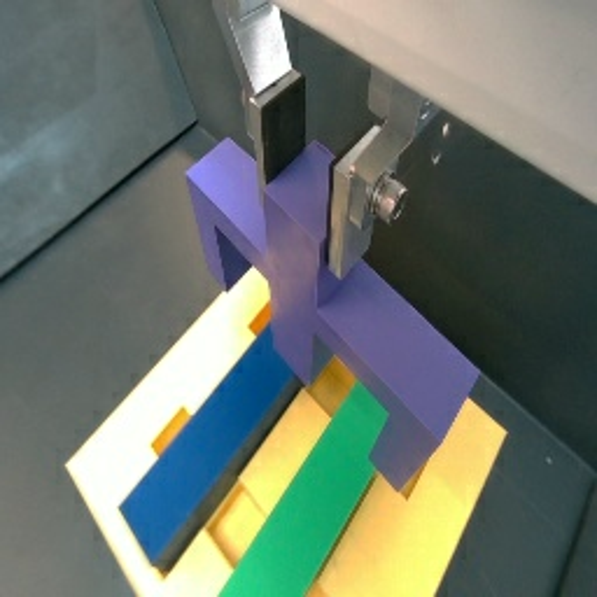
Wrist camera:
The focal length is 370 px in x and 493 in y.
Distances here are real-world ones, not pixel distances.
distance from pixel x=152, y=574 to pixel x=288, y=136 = 220 mm
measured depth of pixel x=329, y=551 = 219 mm
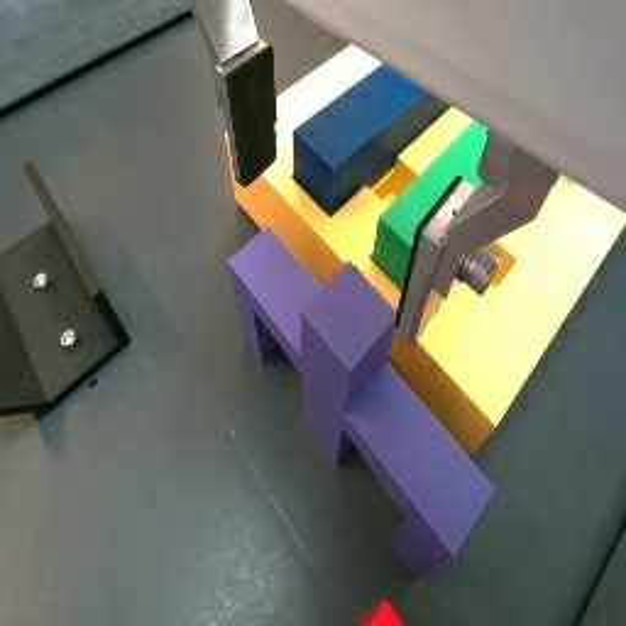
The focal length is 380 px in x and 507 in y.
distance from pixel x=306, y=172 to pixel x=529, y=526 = 208 mm
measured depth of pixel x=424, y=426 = 175 mm
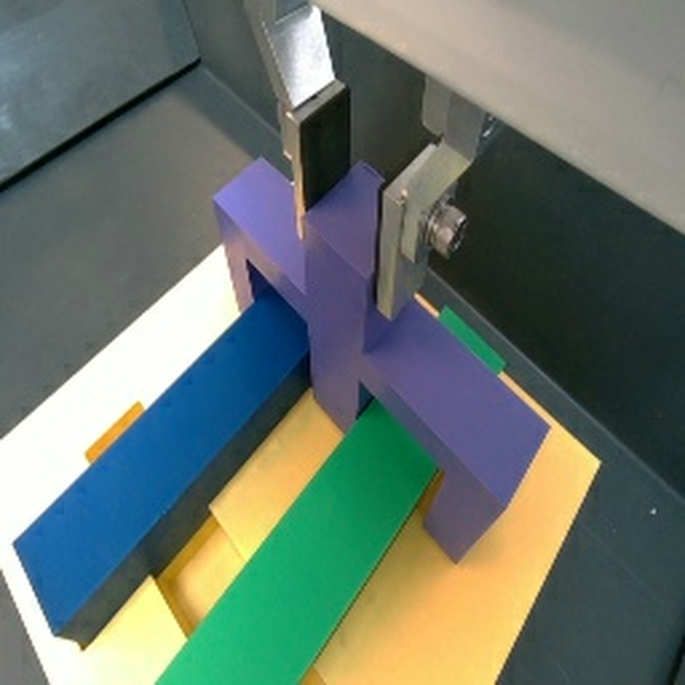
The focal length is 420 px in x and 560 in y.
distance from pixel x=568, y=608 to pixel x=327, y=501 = 159 mm
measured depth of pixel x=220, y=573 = 212 mm
